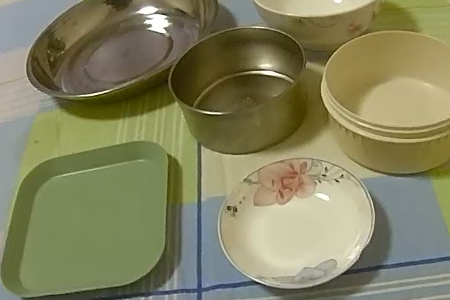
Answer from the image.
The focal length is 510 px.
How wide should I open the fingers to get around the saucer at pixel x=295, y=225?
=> roughly 10.4 cm
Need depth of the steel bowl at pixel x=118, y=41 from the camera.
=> roughly 53.0 cm
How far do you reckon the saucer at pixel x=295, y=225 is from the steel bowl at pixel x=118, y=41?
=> roughly 32.7 cm
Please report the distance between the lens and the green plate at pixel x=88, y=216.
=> roughly 39.6 cm
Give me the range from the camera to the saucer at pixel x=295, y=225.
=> roughly 35.5 cm
